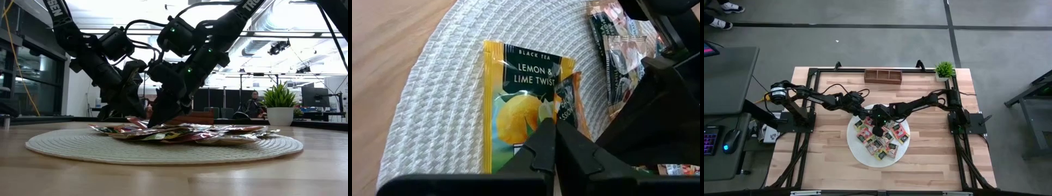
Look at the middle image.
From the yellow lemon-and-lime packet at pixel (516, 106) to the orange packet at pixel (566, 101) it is 4cm.
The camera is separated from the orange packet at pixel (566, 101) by 14cm.
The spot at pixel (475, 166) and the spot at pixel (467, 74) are 5cm apart.
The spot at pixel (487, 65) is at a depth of 12cm.
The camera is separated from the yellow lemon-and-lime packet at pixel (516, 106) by 12cm.
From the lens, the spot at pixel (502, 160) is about 12cm away.
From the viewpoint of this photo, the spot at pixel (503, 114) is 12cm away.
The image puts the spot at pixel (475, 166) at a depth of 11cm.
